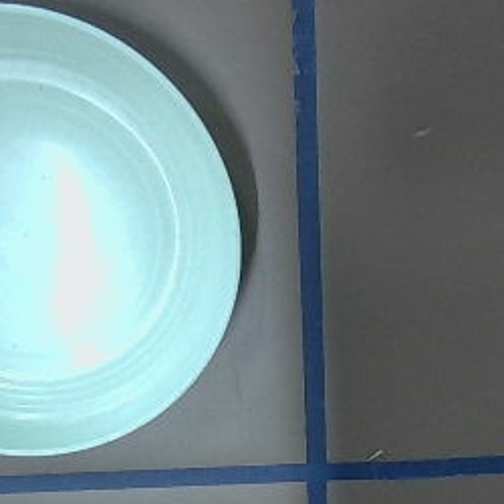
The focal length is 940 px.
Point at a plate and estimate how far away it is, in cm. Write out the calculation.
Location: (11, 232)
Edges: (10, 5), (10, 452)
Size in pixels = 452 − 5 = 447 px
True size ≈ 20.0 cm
Distance from the camera = focal length × true size / size in pixels = 940 × 20.0 / 447 = 42.1 cm
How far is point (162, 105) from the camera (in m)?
0.396
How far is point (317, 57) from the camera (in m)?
0.406
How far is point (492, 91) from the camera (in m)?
0.409
